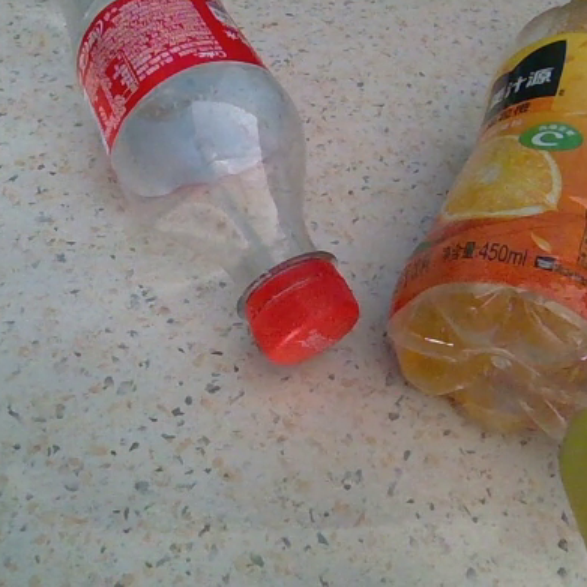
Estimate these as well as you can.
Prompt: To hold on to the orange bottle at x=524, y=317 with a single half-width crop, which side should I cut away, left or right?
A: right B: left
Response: B

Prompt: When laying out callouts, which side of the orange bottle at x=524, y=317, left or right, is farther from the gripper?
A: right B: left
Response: A

